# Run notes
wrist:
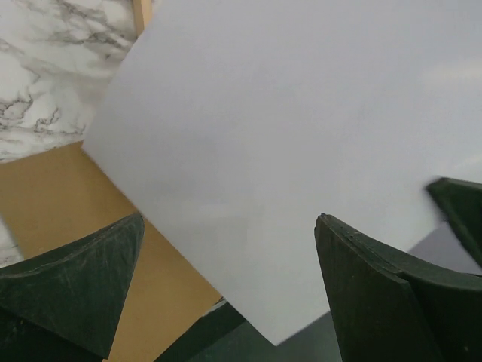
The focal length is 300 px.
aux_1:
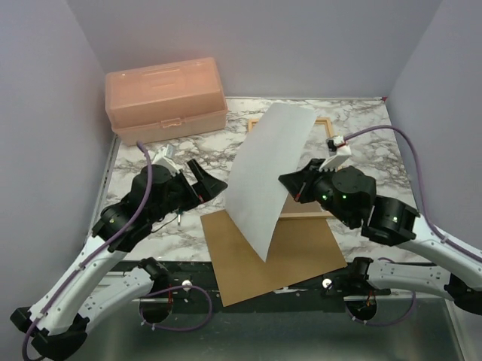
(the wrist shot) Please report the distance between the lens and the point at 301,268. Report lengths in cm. 26.4 centimeters
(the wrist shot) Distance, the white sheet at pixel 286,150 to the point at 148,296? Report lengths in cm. 28.6 centimeters
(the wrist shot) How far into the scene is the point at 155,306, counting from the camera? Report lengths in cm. 40.4 centimeters
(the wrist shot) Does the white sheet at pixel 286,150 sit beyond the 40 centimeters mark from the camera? Nope
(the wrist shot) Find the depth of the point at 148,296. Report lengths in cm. 39.6 centimeters
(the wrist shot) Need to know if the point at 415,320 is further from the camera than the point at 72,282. Nope
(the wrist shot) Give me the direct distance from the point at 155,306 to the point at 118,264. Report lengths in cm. 32.5 centimeters
